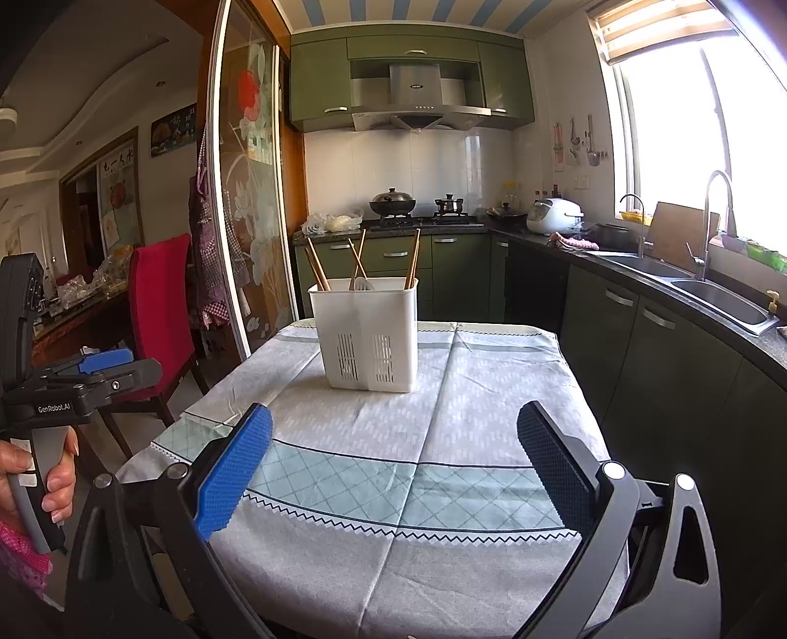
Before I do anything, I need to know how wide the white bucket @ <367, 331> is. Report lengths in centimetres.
13.8 centimetres.
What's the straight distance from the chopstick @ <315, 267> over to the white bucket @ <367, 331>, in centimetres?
12.3 centimetres.
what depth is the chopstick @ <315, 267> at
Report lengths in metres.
0.423 metres.
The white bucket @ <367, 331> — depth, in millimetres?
402 millimetres.
